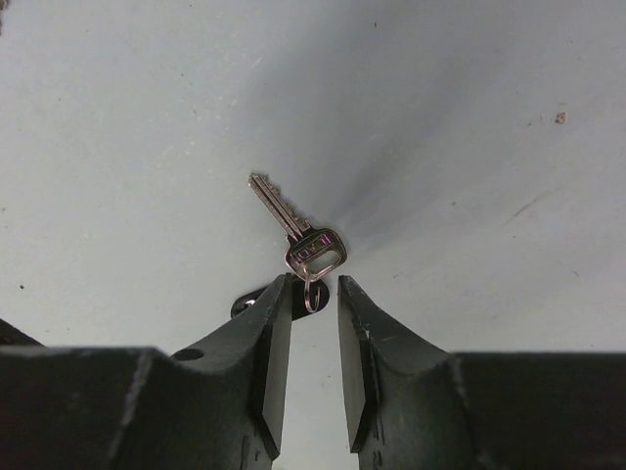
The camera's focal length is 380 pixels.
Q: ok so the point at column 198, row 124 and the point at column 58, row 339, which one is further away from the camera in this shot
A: The point at column 58, row 339.
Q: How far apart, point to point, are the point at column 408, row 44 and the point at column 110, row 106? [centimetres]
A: 10.5 cm.
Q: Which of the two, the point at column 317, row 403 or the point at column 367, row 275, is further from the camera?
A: The point at column 317, row 403.
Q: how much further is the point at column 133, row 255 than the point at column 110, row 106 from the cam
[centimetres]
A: 3.2 cm.
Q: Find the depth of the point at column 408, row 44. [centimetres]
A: 12.5 cm.
